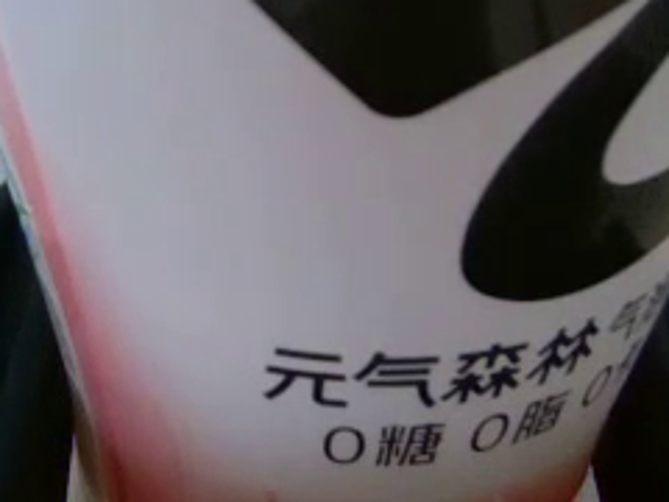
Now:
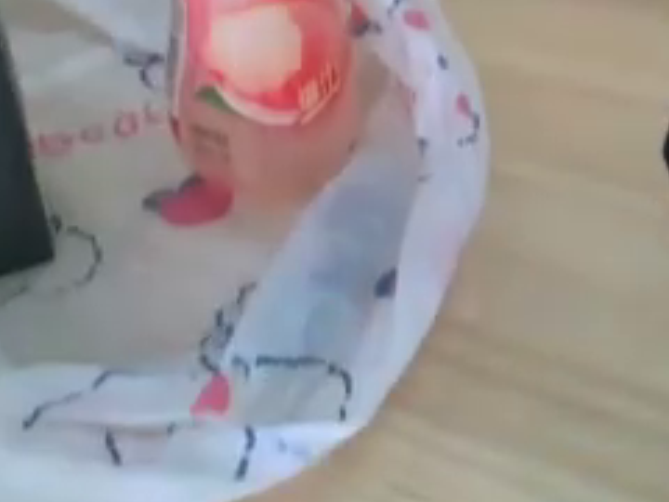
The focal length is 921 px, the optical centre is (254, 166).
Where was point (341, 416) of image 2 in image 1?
out of view
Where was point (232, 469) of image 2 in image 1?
out of view
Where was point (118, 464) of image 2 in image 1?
out of view
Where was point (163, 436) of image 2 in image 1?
out of view
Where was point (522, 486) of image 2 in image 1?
out of view
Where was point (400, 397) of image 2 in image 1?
out of view
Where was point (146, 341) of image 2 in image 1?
out of view
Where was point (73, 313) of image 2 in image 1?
out of view
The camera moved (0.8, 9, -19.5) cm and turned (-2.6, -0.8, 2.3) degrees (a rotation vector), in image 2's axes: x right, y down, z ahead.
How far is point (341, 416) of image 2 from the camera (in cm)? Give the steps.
Match in image 1: out of view, so can't triangulate
Estimated depth: about 22.8 cm
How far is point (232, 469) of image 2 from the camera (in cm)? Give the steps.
Match in image 1: out of view, so can't triangulate
Estimated depth: about 21.8 cm
